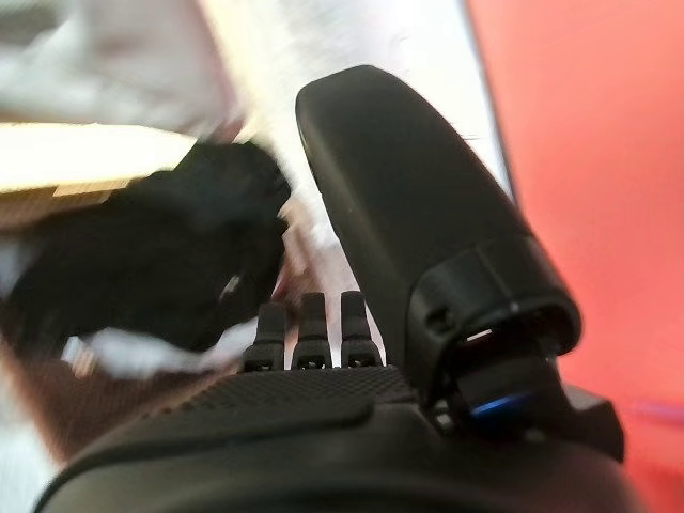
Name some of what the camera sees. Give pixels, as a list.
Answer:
- garment (160, 257)

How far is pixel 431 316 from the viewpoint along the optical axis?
51 millimetres

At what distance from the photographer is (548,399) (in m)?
0.048
